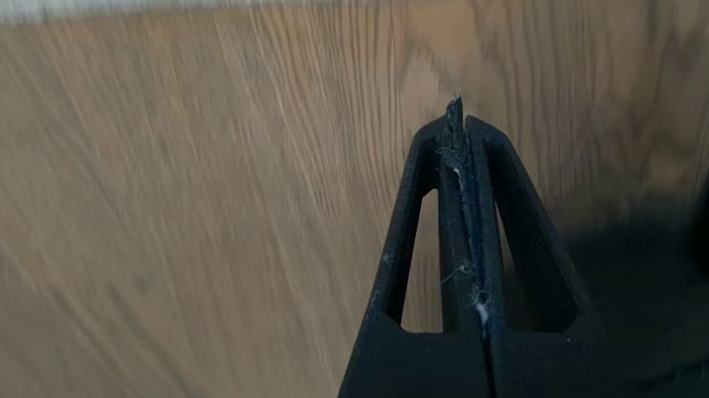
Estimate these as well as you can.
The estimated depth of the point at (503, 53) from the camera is 473 millimetres.
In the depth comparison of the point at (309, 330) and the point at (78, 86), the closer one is the point at (78, 86).
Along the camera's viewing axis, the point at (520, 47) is 470 millimetres out.
